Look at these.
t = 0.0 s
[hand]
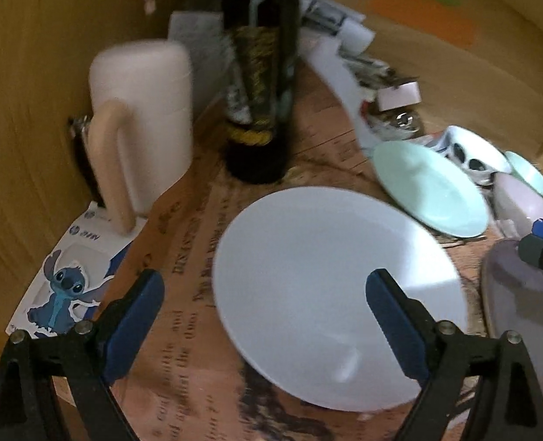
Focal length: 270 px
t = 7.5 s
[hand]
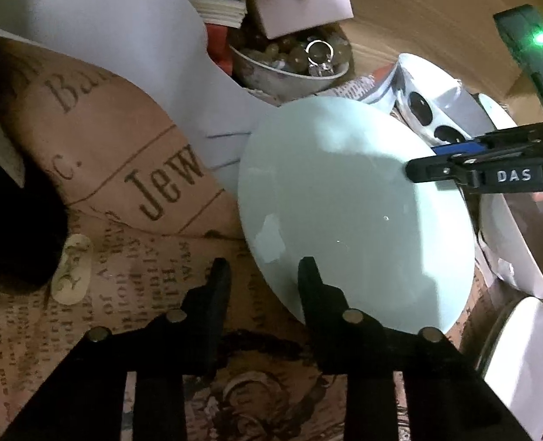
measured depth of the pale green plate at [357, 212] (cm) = 16.5
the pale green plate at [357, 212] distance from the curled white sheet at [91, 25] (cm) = 17.3
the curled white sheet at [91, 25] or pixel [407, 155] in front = curled white sheet at [91, 25]
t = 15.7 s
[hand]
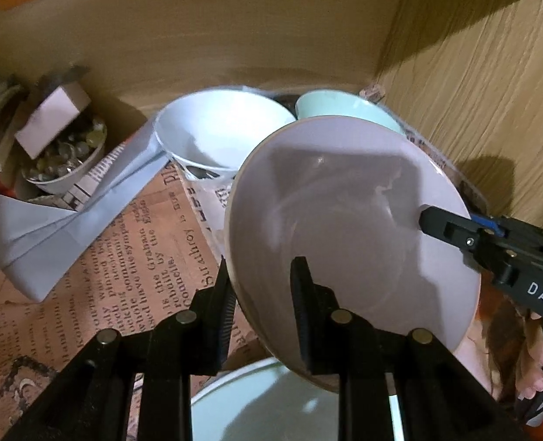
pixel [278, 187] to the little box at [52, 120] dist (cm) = 21.3
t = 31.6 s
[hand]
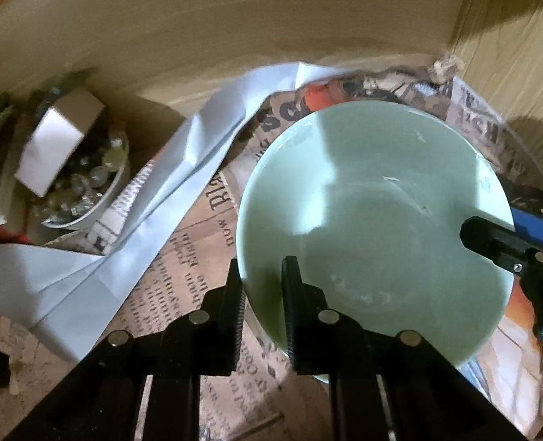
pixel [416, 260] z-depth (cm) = 14.7
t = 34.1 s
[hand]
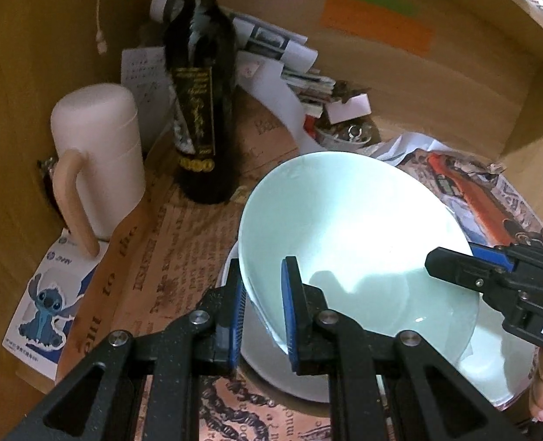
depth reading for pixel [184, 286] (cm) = 22.7
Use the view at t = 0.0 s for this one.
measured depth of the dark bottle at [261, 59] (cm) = 19.1
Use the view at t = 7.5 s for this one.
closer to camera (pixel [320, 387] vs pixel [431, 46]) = pixel [320, 387]
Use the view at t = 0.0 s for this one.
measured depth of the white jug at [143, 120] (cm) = 16.0
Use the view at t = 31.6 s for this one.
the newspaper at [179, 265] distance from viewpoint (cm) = 18.7
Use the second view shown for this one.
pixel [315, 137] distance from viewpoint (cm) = 17.8
